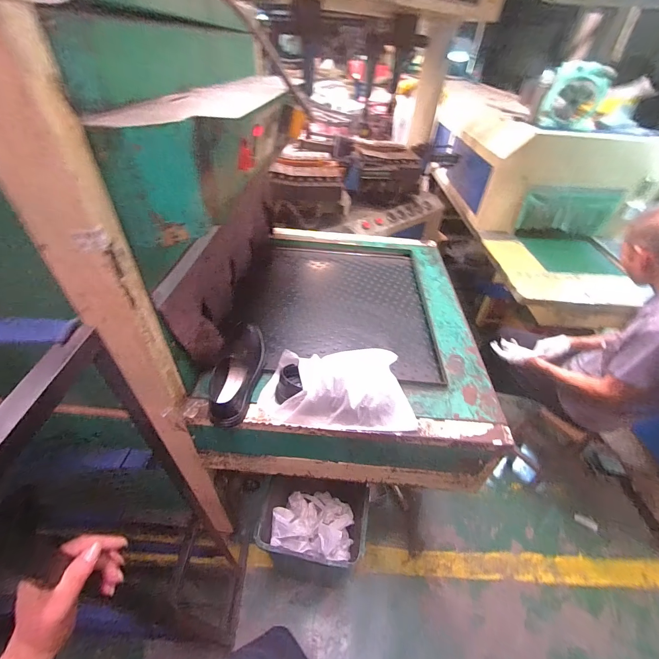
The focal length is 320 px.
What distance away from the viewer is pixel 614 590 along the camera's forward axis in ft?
4.412

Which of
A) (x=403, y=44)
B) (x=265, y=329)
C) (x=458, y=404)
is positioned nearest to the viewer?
(x=458, y=404)

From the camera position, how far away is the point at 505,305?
6.767 feet

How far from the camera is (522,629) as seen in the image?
48.47 inches

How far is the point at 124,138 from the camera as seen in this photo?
41.2cm

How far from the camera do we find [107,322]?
21.58 inches

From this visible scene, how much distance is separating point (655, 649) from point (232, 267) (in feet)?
6.948

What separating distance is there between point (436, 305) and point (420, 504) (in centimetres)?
97.4

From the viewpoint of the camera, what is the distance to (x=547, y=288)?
1544 mm

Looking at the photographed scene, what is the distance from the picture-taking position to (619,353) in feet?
3.388

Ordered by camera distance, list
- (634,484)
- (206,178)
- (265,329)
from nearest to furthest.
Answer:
(206,178), (265,329), (634,484)

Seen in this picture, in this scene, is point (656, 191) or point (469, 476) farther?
point (656, 191)

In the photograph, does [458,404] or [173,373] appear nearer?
[173,373]

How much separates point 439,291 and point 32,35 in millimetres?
1102

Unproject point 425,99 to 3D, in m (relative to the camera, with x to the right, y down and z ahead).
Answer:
(0.636, -1.522, 2.122)

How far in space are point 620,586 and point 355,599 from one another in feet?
3.722

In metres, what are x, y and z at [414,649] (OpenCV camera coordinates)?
(0.307, 1.156, 1.158)

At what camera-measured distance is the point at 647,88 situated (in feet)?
5.644

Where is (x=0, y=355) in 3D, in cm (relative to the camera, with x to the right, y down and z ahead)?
(-41.3, 3.3, 40.3)

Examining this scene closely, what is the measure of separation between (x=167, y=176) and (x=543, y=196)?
2079 mm

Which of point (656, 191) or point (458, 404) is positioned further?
point (656, 191)

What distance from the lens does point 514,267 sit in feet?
5.444

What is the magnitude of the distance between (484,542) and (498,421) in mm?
1011
